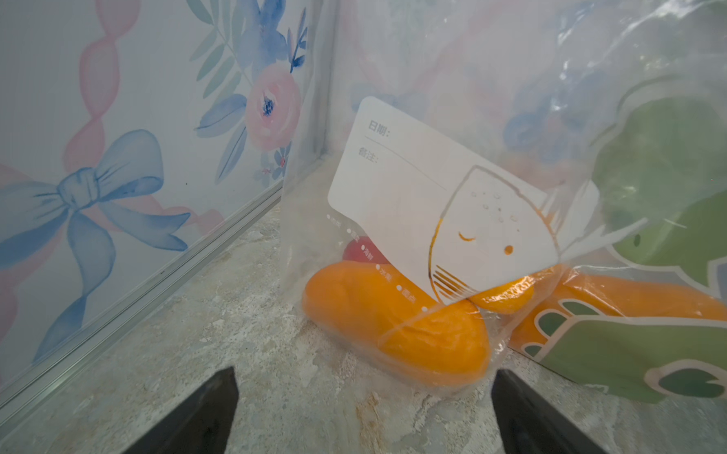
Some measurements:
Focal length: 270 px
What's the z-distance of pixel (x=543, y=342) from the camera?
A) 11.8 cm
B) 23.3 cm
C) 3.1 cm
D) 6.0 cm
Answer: B)
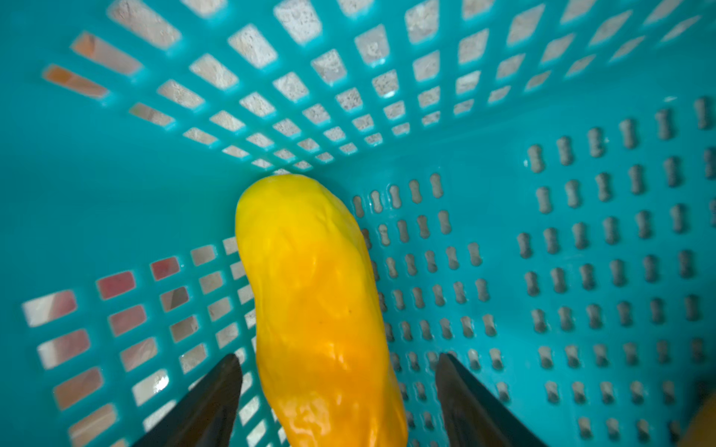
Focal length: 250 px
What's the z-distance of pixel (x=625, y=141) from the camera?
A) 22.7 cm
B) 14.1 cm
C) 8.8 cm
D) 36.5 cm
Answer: C)
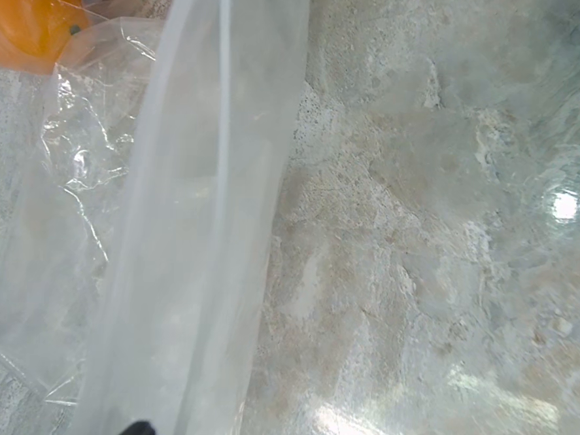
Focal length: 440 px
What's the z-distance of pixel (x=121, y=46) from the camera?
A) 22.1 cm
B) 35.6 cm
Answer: B)
